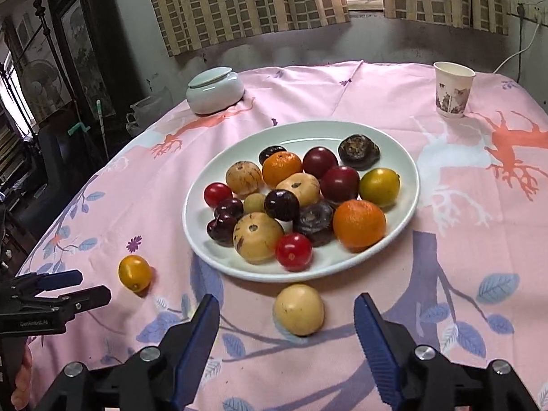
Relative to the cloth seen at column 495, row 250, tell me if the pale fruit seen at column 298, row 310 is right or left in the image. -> left
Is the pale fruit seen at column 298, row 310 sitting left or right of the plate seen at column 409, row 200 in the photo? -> left
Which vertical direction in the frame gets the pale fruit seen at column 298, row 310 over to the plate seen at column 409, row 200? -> up
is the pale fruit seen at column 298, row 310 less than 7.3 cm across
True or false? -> True
